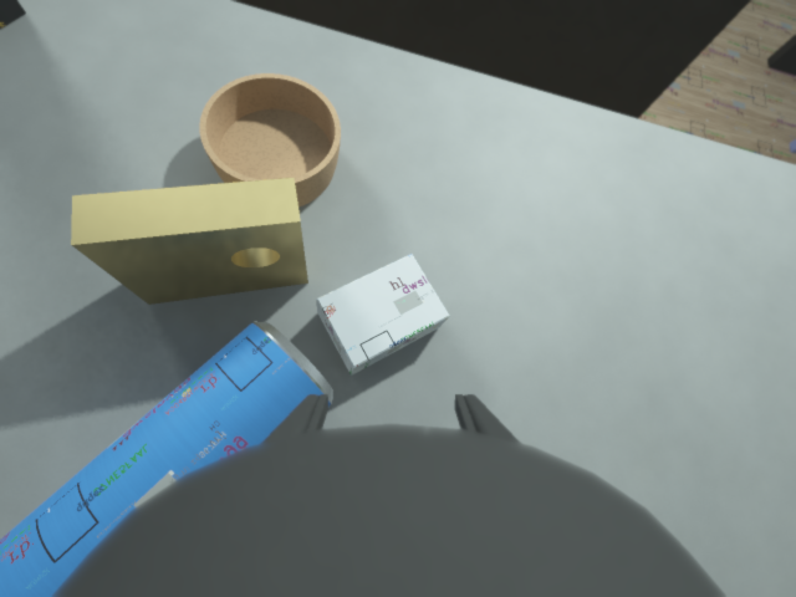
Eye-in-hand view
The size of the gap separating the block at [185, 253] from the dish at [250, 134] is 2.4 centimeters.
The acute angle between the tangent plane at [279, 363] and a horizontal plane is 3 deg.
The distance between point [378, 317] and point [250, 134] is 14.3 centimeters.
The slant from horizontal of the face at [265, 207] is 0 deg.
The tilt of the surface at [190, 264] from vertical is 0 deg.
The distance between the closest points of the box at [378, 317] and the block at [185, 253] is 1.8 centimeters.
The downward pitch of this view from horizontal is 69 deg.
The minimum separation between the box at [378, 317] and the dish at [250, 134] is 6.2 centimeters.
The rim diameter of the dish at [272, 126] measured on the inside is 7.0 centimeters.
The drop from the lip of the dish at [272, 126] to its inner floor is 2.3 centimeters.
